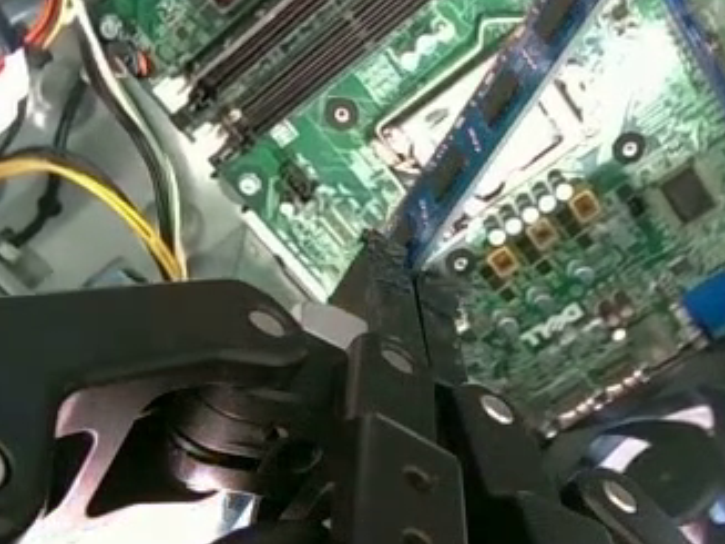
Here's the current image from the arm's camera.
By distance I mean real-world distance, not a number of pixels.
Please compute the straight-line distance between point [577, 123] and point [588, 103]. Tell me briefly. Best guess: 0.8 cm.
Next: point [577, 123] or point [200, 285], which is closer to the camera? Answer in a sentence. It's point [200, 285].
what's the real distance point [216, 132] to point [630, 340]
Answer in a sentence. That's roughly 18.6 cm.
Give me the range from the camera to point [216, 132]. Tell me briefly. Roughly 31.1 cm.
i need the depth for point [107, 169]
Tell me briefly. About 33.7 cm from the camera.
